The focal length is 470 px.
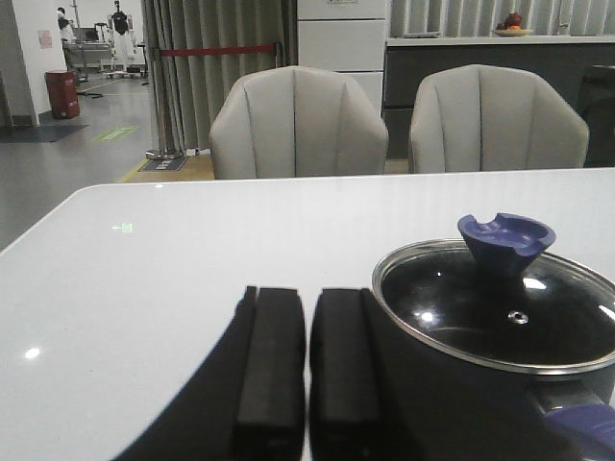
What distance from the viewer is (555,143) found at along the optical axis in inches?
48.00

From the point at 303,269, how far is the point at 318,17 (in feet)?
7.859

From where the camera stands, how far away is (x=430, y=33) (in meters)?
3.110

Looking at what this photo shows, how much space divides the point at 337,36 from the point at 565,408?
8.731 ft

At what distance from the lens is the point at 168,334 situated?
434 mm

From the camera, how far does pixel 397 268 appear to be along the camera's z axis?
1.220ft

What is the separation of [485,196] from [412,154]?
0.445 meters

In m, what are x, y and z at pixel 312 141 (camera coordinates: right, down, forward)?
(0.012, -0.184, 1.283)

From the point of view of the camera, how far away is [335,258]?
0.573m

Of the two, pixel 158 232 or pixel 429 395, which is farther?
pixel 158 232

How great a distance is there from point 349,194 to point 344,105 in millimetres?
525

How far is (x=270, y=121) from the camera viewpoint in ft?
4.135

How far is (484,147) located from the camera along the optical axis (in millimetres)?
1298

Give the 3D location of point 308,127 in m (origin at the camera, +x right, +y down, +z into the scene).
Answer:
(0.001, -0.223, 1.280)

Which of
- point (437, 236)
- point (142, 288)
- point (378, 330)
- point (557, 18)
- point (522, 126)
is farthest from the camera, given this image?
point (557, 18)

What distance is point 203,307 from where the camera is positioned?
1.555 ft

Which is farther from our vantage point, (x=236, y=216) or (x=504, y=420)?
(x=236, y=216)
